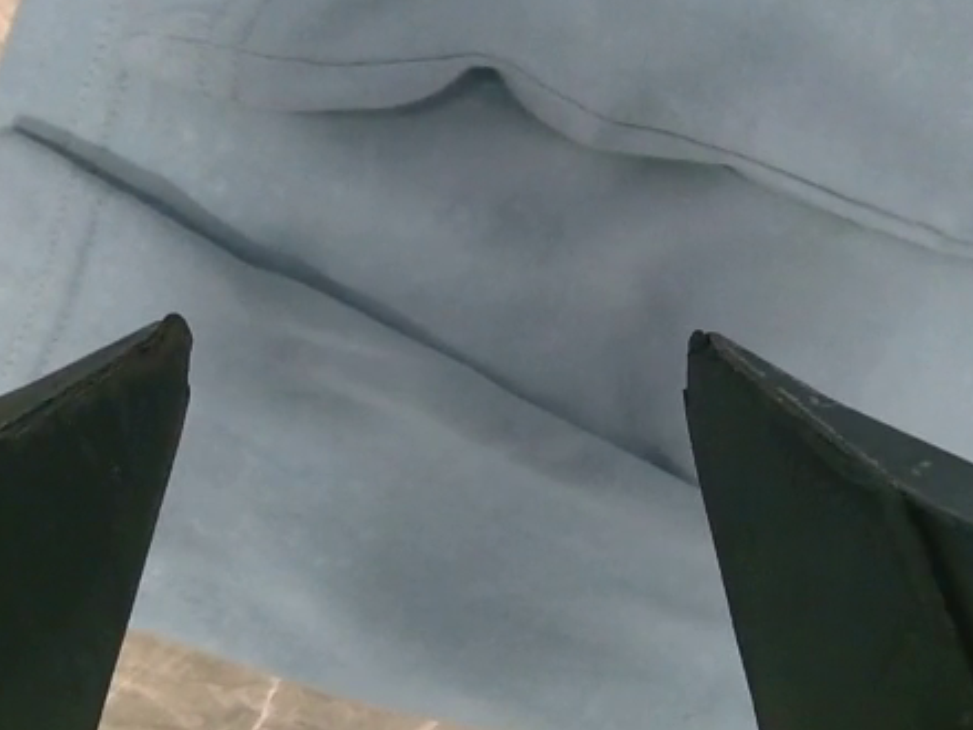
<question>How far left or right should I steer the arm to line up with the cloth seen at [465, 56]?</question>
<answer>right by 0.4 centimetres</answer>
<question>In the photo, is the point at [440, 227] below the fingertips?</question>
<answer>no</answer>
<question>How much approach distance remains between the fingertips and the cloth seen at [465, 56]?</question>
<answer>5.9 centimetres</answer>
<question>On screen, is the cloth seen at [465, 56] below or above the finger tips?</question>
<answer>above</answer>
